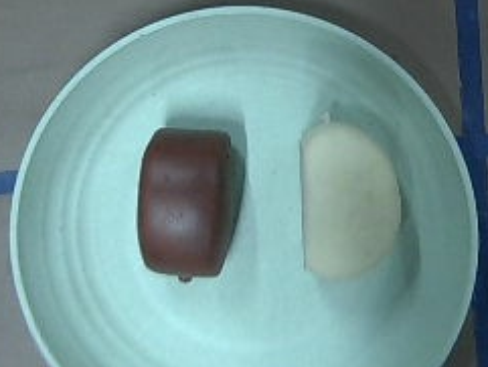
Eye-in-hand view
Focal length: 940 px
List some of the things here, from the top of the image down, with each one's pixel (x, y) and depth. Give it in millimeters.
beige toy food: [351, 193]; 389 mm
brown toy food: [187, 209]; 385 mm

